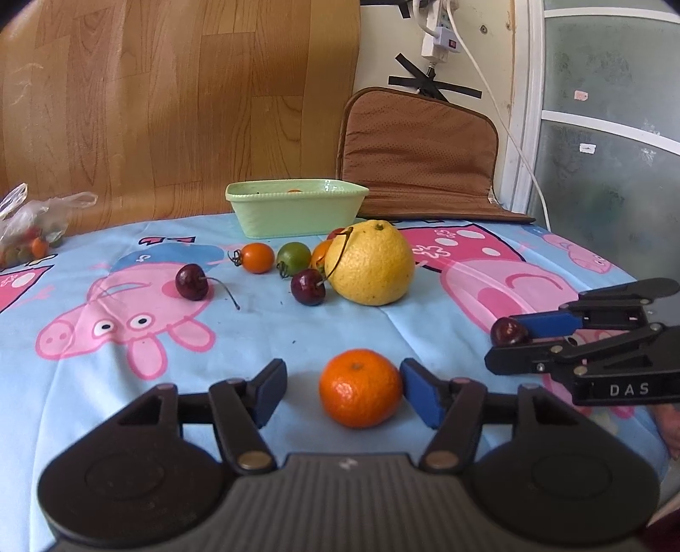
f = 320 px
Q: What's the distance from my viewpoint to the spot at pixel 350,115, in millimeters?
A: 510 millimeters
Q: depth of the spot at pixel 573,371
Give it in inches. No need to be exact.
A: 5 inches
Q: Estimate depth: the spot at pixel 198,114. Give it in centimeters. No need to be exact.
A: 42 centimeters
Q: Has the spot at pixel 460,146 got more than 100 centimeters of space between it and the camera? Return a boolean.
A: false
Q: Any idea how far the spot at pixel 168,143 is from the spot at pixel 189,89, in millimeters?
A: 100 millimeters
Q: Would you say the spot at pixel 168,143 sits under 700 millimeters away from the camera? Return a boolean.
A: true
